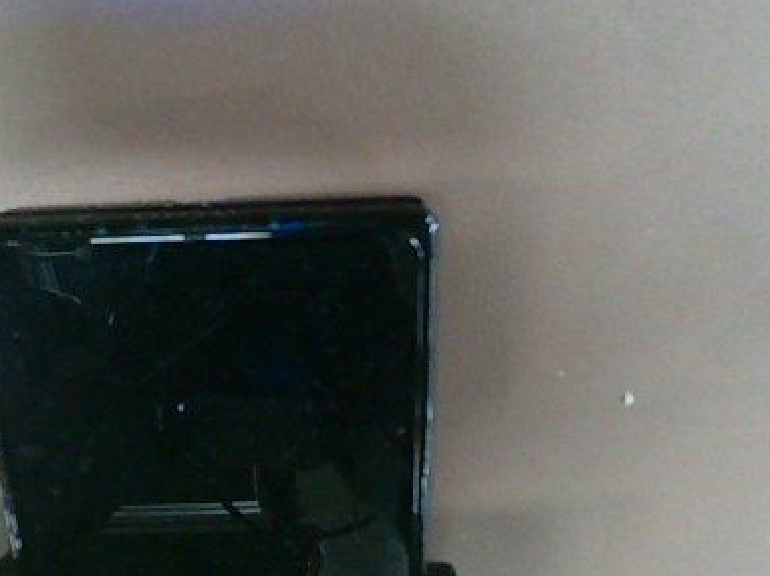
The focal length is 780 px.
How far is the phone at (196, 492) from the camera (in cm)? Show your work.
Actual size ≈ 6.9 cm
Edge pixels: (5, 492), (424, 492)
Apparent size = 424 − 5 = 419 px
Depth = focal length × actual size / apparent size = 780 × 6.9 / 419 = 12.8 cm
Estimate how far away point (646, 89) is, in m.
0.117
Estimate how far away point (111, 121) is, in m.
0.116
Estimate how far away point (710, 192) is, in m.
0.123
